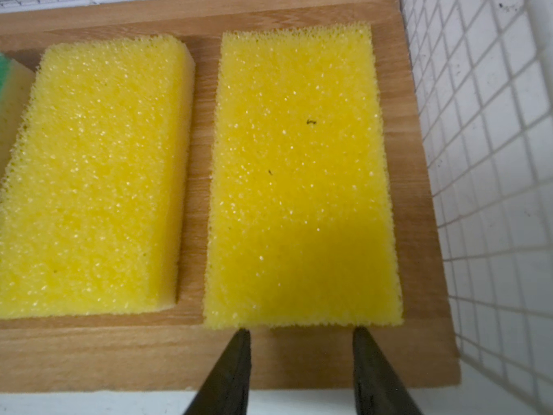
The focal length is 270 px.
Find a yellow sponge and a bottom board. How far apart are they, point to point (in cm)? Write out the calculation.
Yellow sponge: pixel (301, 237), depth ≈ 9.9 cm
Bottom board: pixel (152, 351), depth ≈ 11.2 cm
Gap in the image plane ≈ 7.6 cm
Depth gap = 11.2 - 9.9 = 1.3 cm
Distance = √(gap in the image plane² + depth gap²) = √(7.6² + 1.3²) = 7.7 cm
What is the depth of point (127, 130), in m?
0.118
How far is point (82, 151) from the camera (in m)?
0.116
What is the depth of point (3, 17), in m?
0.170
